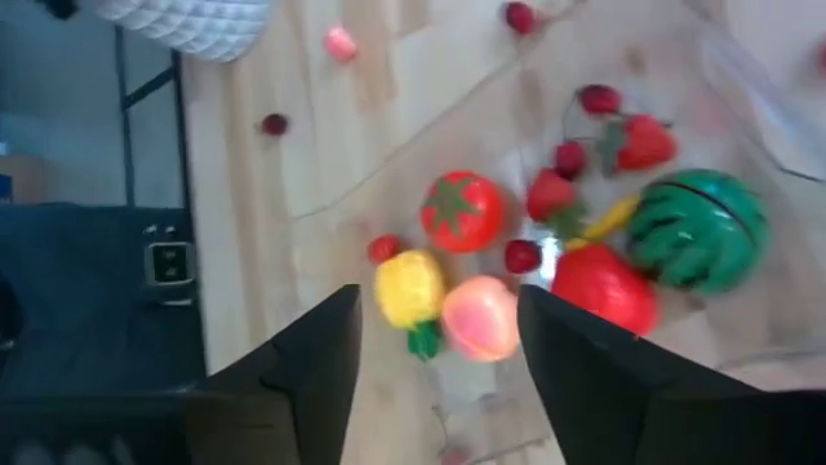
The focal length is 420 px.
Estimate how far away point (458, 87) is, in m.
0.32
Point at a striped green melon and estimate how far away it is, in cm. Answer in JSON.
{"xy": [697, 230], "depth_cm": 19.0}
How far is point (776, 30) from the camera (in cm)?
22.8
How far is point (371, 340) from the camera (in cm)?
34.9
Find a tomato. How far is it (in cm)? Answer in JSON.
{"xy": [463, 209], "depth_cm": 25.7}
